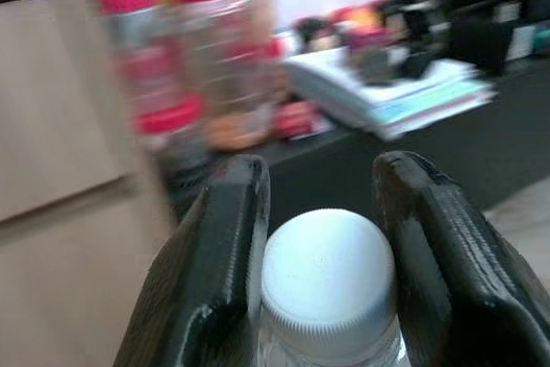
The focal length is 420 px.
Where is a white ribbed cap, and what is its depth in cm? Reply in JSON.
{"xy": [328, 267], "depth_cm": 8.2}
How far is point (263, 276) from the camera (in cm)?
8.2
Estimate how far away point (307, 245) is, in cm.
8.7
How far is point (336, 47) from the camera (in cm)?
90.3
